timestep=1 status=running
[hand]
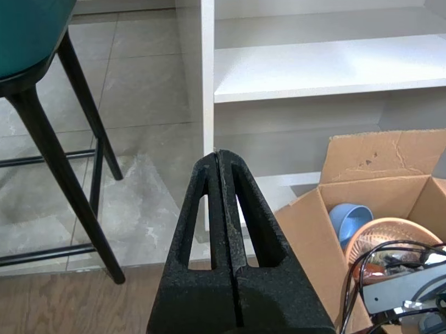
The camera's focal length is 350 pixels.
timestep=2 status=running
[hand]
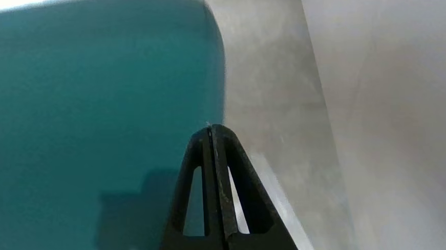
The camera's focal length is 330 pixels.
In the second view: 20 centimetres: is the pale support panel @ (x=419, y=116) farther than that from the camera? Yes.
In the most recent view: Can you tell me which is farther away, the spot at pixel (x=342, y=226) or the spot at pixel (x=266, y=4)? The more distant is the spot at pixel (x=266, y=4).
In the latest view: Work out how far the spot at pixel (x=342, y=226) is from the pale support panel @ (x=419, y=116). Looks like 37.6 centimetres.
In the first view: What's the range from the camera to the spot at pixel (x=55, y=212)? About 96.5 centimetres from the camera.
